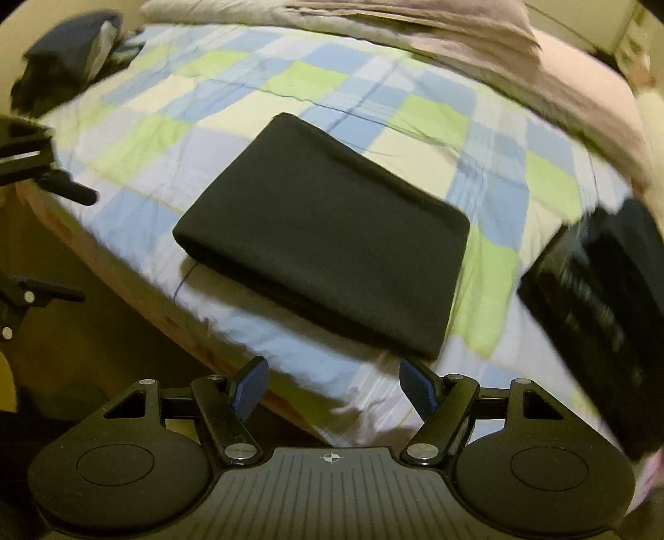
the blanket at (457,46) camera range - 576 mm
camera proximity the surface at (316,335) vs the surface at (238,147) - The surface at (316,335)
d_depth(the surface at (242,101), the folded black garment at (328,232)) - 208 mm
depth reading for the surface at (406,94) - 546 mm
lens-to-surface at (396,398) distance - 277 mm
